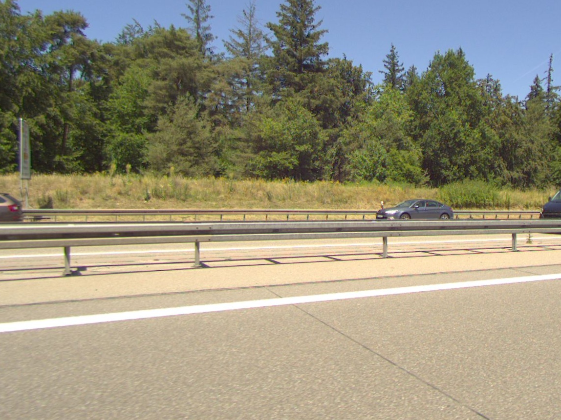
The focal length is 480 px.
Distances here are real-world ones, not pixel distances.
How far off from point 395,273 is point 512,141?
184ft

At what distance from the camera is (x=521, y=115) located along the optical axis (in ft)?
215

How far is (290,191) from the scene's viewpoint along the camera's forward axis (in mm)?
32528

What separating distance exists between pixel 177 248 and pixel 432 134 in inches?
1901

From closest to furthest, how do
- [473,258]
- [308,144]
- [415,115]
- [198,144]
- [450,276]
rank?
[450,276] < [473,258] < [308,144] < [198,144] < [415,115]

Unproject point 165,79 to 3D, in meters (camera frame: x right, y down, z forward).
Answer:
(-10.57, -11.78, 45.79)

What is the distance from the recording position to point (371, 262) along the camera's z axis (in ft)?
29.4

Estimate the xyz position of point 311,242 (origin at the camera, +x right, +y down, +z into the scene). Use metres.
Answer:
(0.83, 0.81, 12.62)

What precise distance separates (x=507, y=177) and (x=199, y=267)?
52027mm

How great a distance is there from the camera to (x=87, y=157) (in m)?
50.0

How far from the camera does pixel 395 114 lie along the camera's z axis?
52.1 metres

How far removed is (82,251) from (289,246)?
432 cm

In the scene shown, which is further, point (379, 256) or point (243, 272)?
point (379, 256)

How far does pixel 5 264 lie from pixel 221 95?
164 ft

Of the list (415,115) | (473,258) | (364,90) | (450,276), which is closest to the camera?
(450,276)

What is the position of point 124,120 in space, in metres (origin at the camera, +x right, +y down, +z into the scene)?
(-14.53, -8.16, 46.82)

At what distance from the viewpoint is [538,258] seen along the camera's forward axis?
31.4ft

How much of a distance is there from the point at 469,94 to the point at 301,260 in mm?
52570

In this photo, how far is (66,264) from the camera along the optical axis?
846 centimetres

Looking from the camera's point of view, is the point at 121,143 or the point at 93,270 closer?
the point at 93,270

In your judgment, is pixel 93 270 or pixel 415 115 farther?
pixel 415 115

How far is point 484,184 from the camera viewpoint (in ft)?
131

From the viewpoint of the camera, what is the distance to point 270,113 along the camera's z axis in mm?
46708
